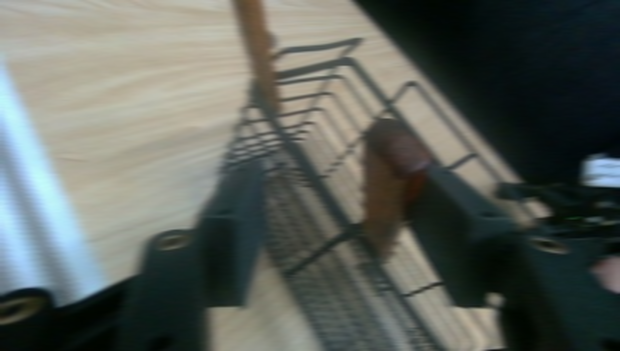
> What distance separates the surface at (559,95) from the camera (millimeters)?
about 1003 millimeters
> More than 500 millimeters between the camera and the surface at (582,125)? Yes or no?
yes
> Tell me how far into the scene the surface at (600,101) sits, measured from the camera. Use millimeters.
about 933 millimeters
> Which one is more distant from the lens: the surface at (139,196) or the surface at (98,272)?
the surface at (139,196)
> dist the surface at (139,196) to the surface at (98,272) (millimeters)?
about 59 millimeters
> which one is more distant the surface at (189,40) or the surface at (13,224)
the surface at (189,40)
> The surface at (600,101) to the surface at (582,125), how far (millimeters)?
about 75 millimeters
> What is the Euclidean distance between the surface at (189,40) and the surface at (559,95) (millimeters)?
about 1141 millimeters
